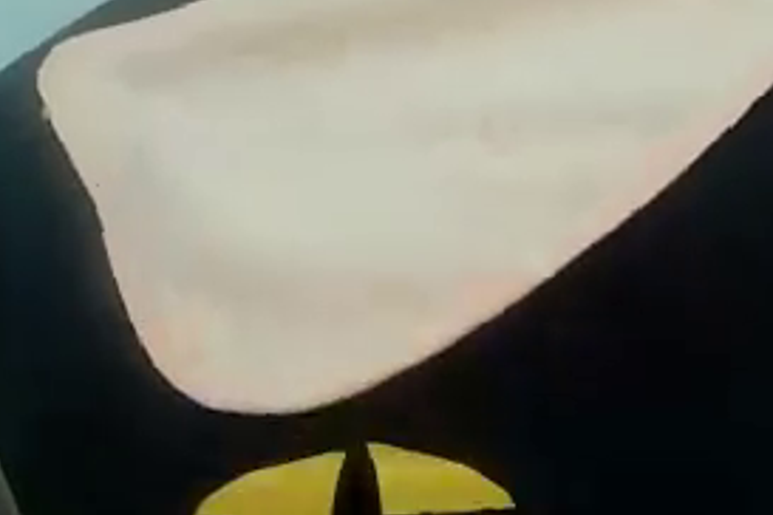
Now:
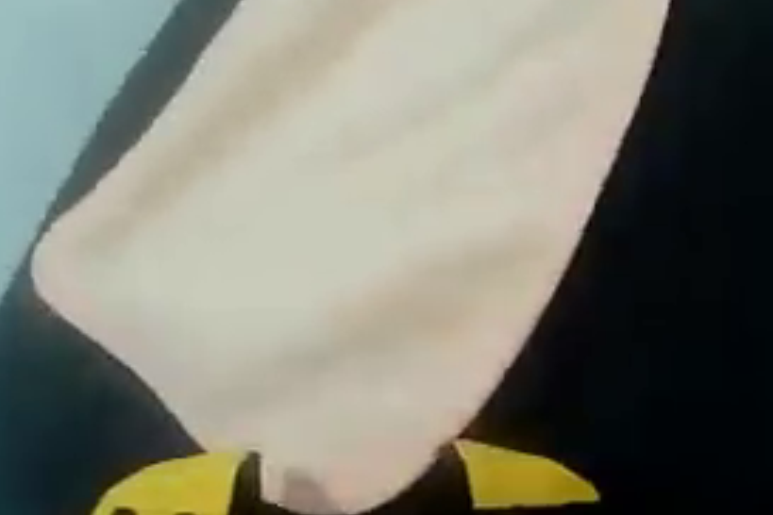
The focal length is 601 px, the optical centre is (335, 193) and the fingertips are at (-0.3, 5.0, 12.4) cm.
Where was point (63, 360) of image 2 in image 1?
[33, 153]
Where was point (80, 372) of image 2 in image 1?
[46, 170]
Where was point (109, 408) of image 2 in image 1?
[57, 230]
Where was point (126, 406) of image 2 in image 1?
[75, 238]
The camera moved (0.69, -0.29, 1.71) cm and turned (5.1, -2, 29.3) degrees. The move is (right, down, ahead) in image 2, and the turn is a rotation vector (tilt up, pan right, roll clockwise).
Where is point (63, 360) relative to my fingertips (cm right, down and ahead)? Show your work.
Match in image 1: (33, 153)
Lens distortion: too large to triangulate
Depth by eye ~ 31.0 cm
Right of the camera ~ -15.6 cm
Down from the camera ~ 9.6 cm
From the fingertips = (right, down, depth) - fingertips = (-15.6, 9.6, 31.0) - (-0.3, 5.0, 12.4) = (-15.3, 4.6, 18.6) cm
Between the fingers? no
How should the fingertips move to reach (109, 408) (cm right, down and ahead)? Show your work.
Match in image 1: (57, 230)
Lens distortion: too large to triangulate
Depth by eye ~ 23.6 cm
Right of the camera ~ -9.8 cm
Down from the camera ~ 9.4 cm
From the fingertips = (right, down, depth) - fingertips = (-9.8, 9.4, 23.6) - (-0.3, 5.0, 12.4) = (-9.5, 4.4, 11.2) cm
Between the fingers? no
